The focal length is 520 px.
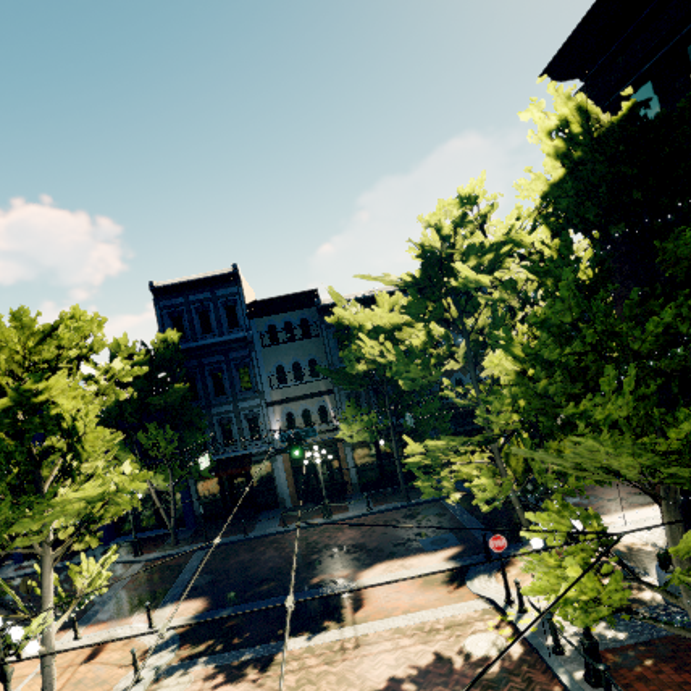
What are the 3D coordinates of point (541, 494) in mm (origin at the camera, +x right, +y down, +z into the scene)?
(4912, 3792, 13123)

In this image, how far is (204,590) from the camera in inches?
769

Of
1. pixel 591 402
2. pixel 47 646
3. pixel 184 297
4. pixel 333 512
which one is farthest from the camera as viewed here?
pixel 184 297

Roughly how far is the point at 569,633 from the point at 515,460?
4419 millimetres

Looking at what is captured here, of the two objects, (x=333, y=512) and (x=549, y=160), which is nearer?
(x=549, y=160)

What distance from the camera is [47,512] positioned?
11.7m

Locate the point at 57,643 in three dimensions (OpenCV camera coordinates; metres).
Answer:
(-9.79, 10.14, 16.71)

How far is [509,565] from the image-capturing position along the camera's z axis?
16804 millimetres

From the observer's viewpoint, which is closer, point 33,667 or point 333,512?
point 33,667

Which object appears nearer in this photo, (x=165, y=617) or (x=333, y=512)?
(x=165, y=617)

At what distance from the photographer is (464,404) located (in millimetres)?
14956

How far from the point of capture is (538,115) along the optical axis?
24.5 ft

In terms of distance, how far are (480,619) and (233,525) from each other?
17347 mm

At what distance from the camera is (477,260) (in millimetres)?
12902

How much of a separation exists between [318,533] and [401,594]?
8498 mm

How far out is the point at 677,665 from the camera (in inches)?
415

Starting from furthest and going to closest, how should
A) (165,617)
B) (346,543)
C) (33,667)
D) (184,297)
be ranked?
(184,297) → (346,543) → (165,617) → (33,667)

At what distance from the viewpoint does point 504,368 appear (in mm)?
8968

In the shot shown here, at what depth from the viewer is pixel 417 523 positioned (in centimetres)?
2278

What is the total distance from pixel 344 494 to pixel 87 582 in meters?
18.7

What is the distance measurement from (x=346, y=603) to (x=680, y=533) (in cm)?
1115

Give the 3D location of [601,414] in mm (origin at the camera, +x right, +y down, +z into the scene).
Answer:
(3019, 831, 6248)

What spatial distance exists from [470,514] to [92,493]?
16.8 m
